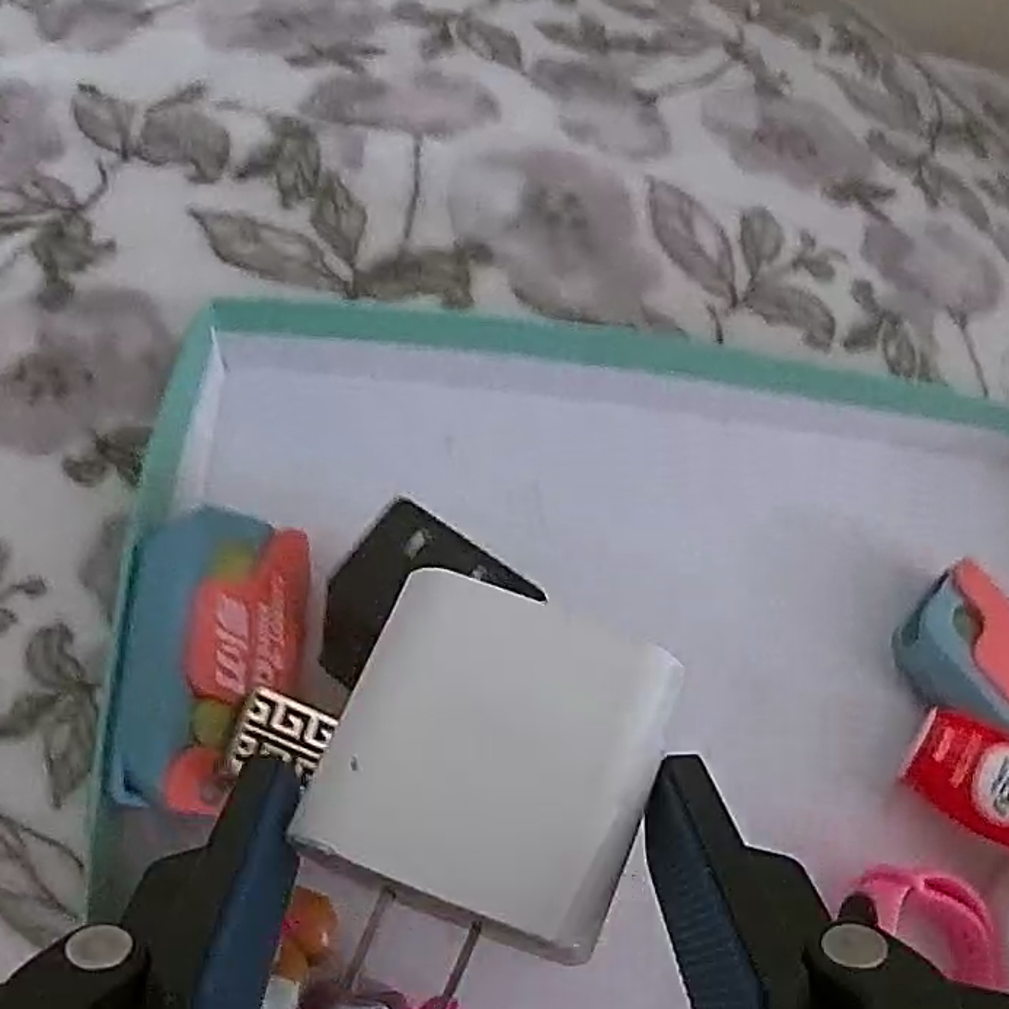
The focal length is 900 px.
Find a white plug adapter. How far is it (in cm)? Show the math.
Position in the image: (500, 759)
Endpoints: (431, 911), (562, 609)
Size in pixels = sqrt((562 - 431)^2 + (911 - 609)^2) = 329 px
Real size ≈ 4.2 cm
Depth = focal length * real size / size in pixels = 900 * 4.2 / 329 = 11.5 cm
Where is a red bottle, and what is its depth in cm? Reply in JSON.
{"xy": [995, 781], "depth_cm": 19.7}
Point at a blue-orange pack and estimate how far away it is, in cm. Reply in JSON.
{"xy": [216, 657], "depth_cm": 18.6}
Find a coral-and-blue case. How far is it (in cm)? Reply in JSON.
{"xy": [1002, 657], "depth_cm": 22.0}
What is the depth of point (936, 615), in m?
0.224
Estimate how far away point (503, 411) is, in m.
0.250
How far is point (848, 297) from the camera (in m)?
0.292
